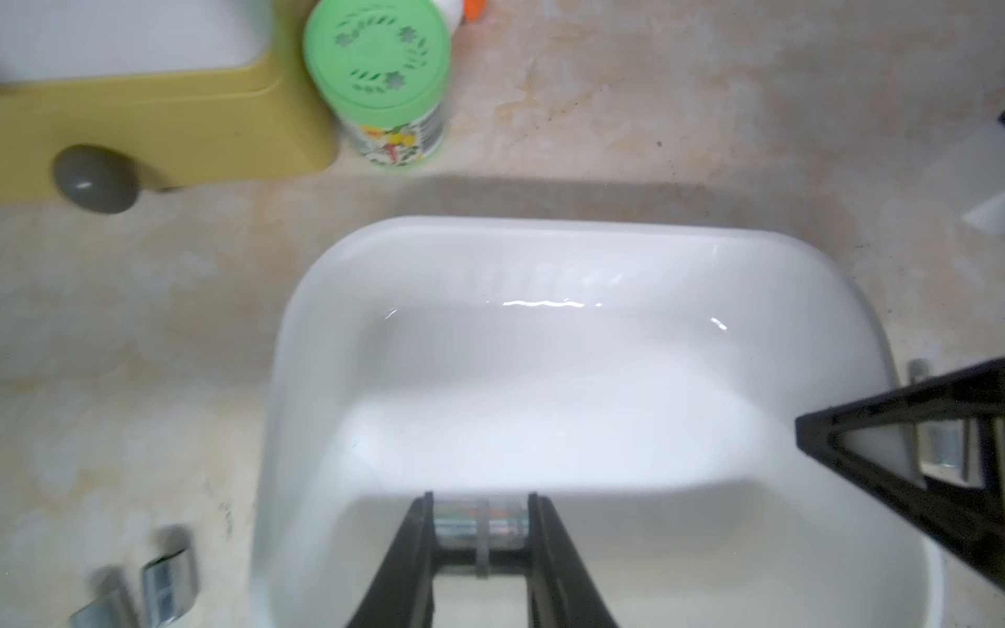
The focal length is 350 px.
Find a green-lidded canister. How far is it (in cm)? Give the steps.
Pixel: (378, 71)
Edge pixels: (315, 82), (447, 82)
Span in the image = 447 - 315 = 132 px
Physical span ≈ 6.0 cm
Depth = focal length × physical span / span in the image = 350 × 6.0 / 132 = 15.9 cm
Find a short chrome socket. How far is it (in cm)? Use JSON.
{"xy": [462, 530], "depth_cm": 7.6}
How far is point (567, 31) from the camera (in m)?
0.24
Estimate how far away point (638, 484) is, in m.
0.19
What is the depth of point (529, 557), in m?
0.07
